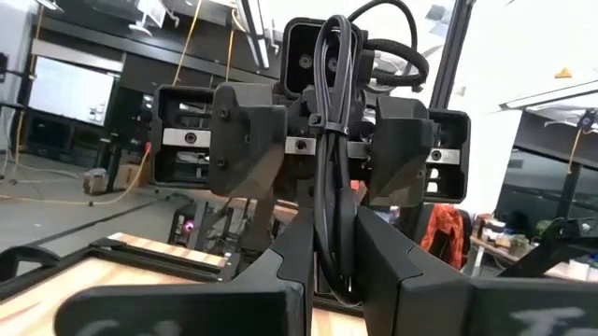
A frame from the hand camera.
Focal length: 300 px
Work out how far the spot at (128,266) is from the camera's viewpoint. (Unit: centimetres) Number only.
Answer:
69.9
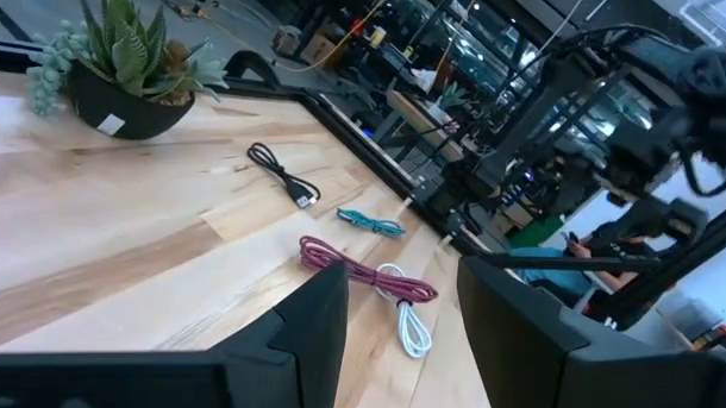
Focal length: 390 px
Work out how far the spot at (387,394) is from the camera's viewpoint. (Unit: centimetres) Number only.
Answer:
33.4
